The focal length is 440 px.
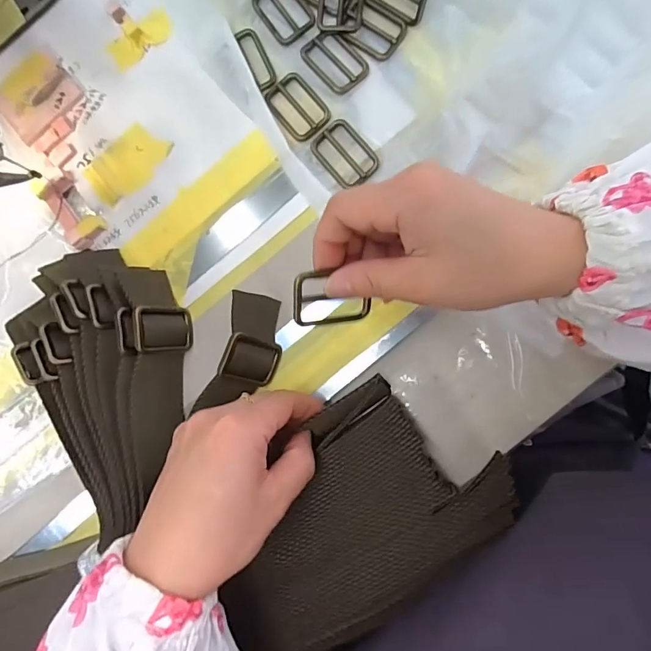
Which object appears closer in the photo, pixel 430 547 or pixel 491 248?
pixel 491 248

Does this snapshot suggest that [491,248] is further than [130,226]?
No

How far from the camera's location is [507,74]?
0.26 m

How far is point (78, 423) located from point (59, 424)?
0.02 metres

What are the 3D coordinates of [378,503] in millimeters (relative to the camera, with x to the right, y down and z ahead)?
(30, 101, 248)

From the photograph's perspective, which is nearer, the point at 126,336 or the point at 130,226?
the point at 126,336

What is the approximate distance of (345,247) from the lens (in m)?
0.22

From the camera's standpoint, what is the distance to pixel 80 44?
32.0 cm

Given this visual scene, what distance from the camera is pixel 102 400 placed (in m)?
0.27

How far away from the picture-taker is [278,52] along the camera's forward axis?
29.6 centimetres

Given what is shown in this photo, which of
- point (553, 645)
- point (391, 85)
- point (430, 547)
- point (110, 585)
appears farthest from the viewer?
point (391, 85)

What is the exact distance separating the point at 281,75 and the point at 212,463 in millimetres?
252

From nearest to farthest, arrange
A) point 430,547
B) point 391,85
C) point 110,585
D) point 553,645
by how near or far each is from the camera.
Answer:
point 553,645, point 110,585, point 430,547, point 391,85

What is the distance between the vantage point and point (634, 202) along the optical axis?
174mm

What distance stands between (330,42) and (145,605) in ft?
1.09

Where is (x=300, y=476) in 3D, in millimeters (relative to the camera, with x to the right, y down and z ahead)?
(-13, 79, 230)

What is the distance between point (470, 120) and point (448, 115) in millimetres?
14

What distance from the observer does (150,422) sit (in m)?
0.27

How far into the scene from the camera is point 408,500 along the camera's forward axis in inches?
9.68

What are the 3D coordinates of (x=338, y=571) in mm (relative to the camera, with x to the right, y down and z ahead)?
(7, 141, 249)

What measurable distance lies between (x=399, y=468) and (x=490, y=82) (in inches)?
9.22

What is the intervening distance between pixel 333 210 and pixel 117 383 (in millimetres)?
171

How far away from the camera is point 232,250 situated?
300 millimetres
